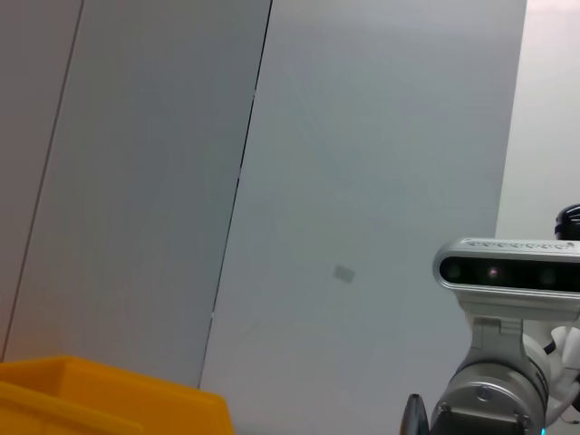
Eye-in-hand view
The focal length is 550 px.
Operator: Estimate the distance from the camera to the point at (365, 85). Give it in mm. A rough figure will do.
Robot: Approximately 836 millimeters.
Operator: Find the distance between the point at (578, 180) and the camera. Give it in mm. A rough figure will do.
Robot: About 2219 millimeters.
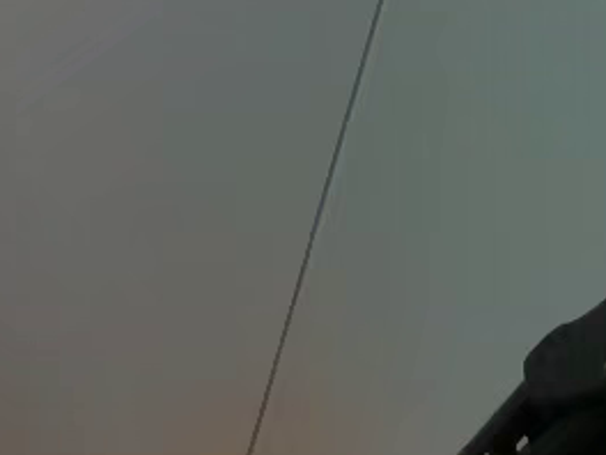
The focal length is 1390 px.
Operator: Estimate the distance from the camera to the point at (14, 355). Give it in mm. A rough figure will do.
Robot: Approximately 498 millimeters.
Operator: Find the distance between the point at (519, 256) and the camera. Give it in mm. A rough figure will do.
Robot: About 705 millimeters.
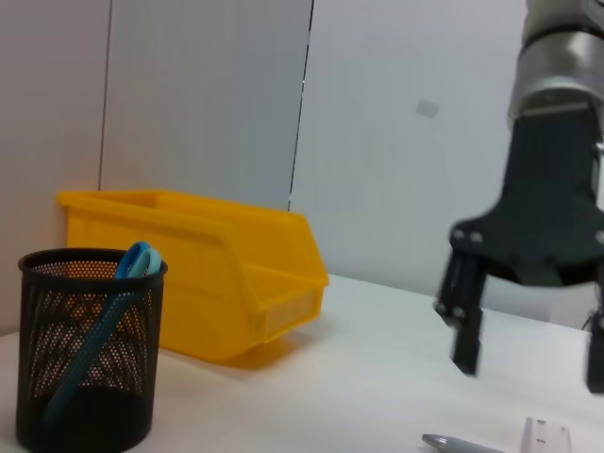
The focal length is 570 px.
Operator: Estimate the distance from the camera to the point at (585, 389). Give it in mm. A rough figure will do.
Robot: Approximately 516 millimeters.
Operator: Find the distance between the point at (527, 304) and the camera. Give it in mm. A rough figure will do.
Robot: About 766 millimeters.
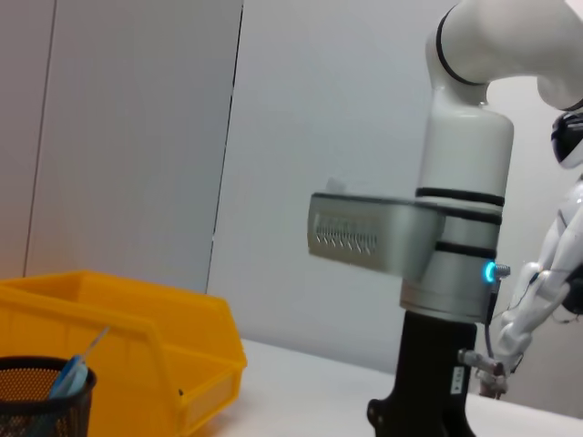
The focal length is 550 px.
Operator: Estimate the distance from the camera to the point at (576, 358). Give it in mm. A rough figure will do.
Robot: Approximately 2126 millimeters.
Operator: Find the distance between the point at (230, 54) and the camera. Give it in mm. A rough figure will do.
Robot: About 873 millimeters.
